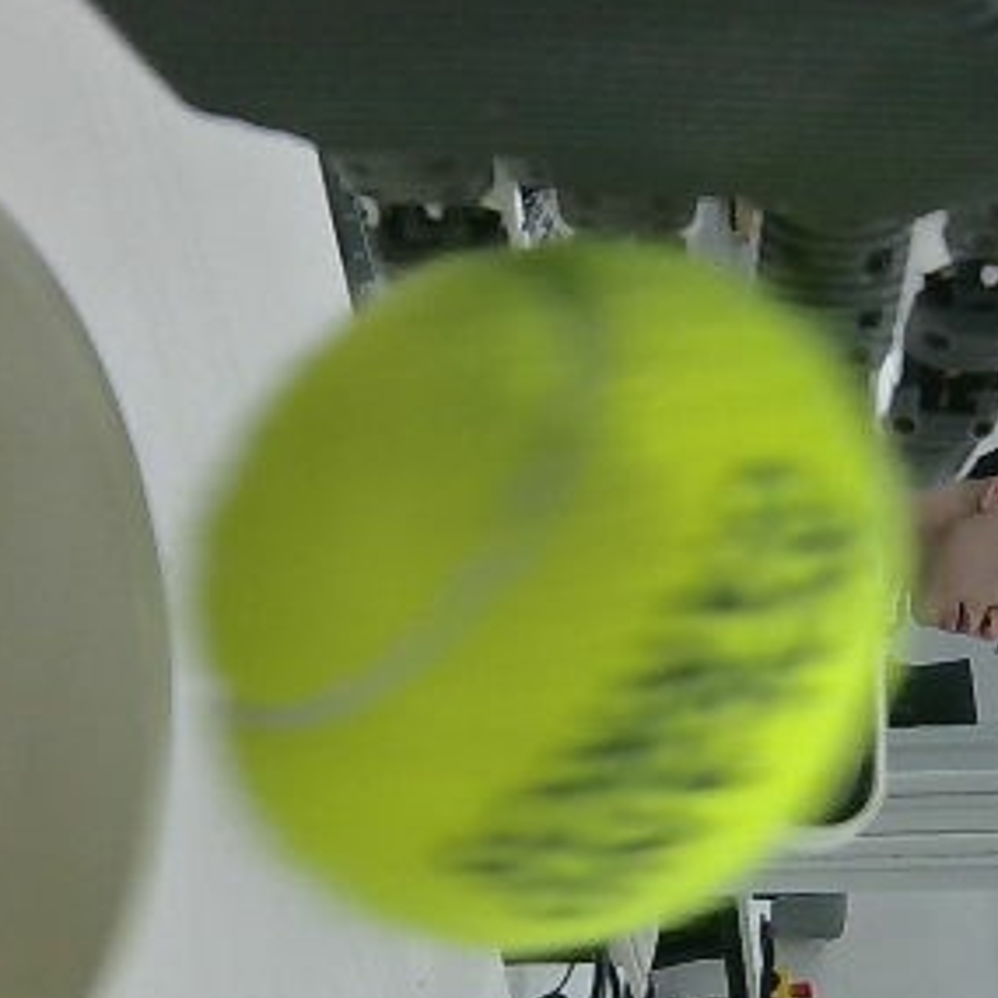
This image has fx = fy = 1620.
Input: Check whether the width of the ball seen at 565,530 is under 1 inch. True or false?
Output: False.
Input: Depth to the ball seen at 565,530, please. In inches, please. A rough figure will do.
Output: 4 inches.
